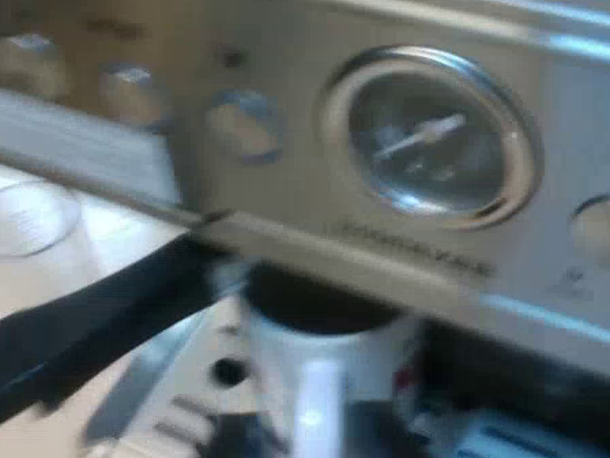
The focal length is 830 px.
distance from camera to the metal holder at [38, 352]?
24.7 centimetres
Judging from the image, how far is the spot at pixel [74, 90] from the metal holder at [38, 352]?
8.1 centimetres
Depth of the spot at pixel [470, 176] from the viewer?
17.9 centimetres
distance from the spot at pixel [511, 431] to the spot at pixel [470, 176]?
23.0 centimetres
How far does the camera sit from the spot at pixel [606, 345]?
19.5 centimetres
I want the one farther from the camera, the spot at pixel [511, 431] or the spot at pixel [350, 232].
The spot at pixel [511, 431]
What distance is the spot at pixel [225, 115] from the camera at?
19.8 centimetres
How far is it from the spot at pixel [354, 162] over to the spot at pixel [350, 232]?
2.4 centimetres
